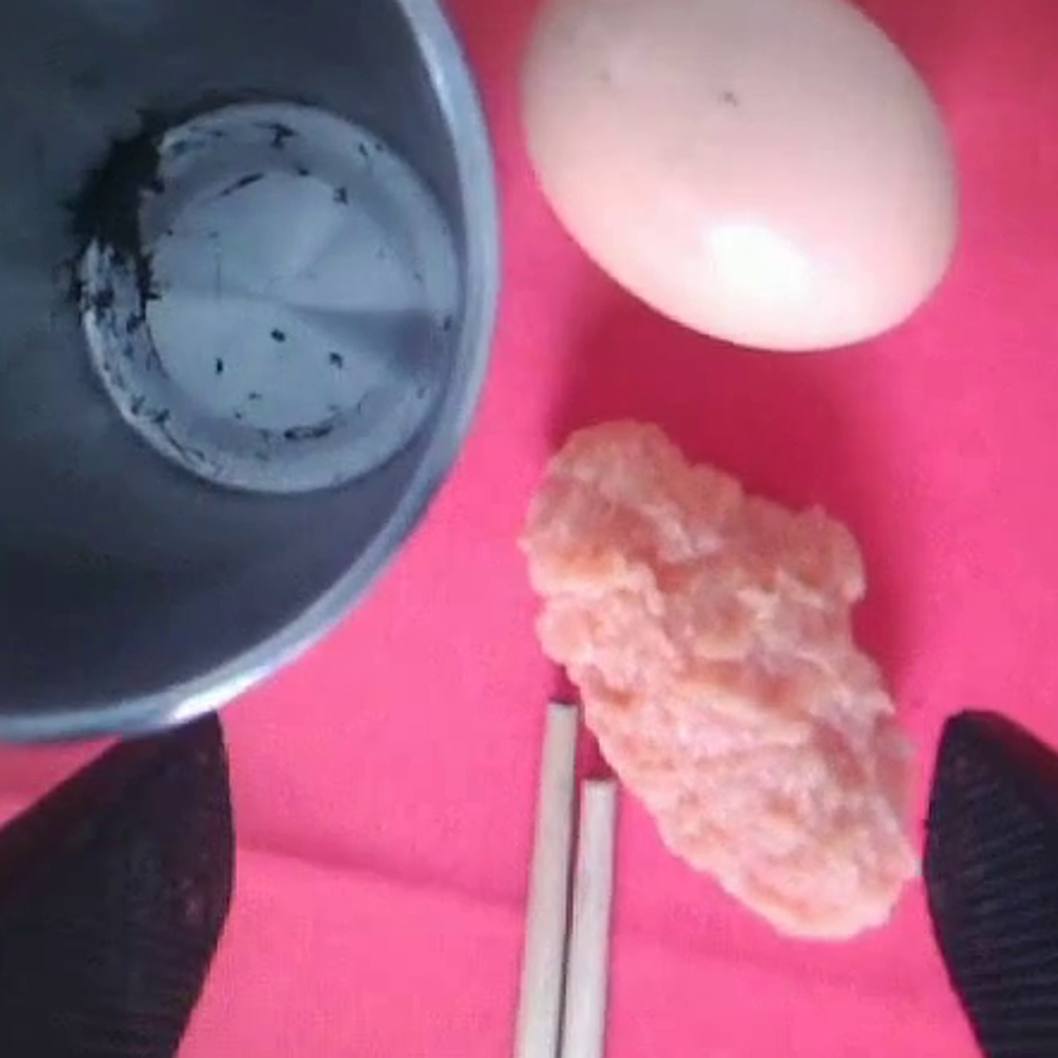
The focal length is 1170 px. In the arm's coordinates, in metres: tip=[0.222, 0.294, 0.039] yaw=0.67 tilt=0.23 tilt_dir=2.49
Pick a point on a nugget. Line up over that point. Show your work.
Nugget: pixel (720, 669)
Spot straight below the gripper: (598, 693)
Error right in the image: about 0.016 m
Error up in the image: about 0.005 m
Image right, in the arm's axes = (cos(yaw), sin(yaw)) = (cos(0.67), sin(0.67)) = (0.784, 0.621)
Image up, in the arm's axes = (-sin(yaw), cos(yaw)) = (-0.621, 0.784)
Move = error right * image right + error up * image up = 0.016 * (0.784, 0.621) + 0.005 * (-0.621, 0.784) = (0.009, 0.014) m
Target = tip + move = (0.222, 0.294) + (0.009, 0.014) = (0.231, 0.308) m
Length of the move = sqrt(0.009^2 + 0.014^2) = 0.017 m
Already lined up (within 0.02 m)? 0.017 < 0.02, so yes
